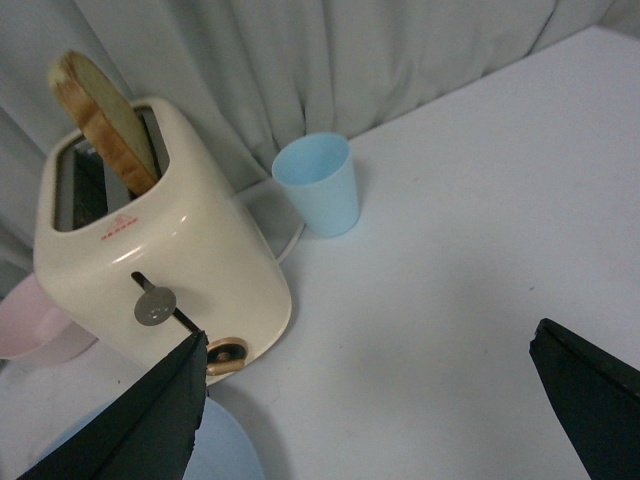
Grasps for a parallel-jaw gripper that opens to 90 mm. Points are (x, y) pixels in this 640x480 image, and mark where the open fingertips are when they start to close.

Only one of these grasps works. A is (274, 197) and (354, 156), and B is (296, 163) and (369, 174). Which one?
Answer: A

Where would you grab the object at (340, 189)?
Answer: [[275, 197], [362, 164]]

